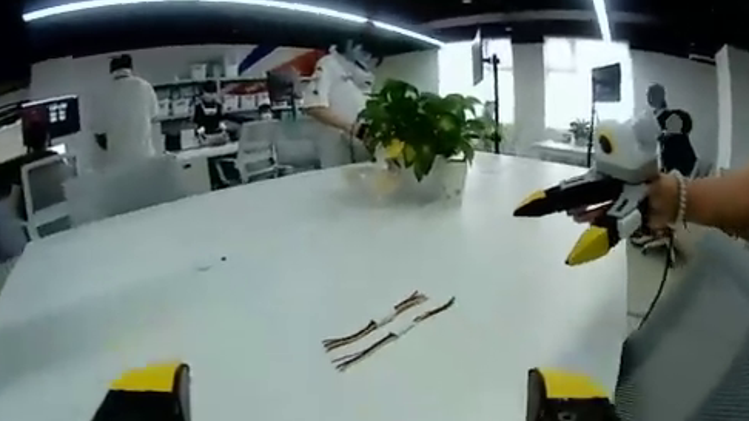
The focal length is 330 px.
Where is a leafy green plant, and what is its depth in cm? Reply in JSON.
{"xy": [421, 128], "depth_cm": 79.5}
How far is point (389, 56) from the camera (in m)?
6.264
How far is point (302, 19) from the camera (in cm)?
496.0
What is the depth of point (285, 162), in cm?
306.8
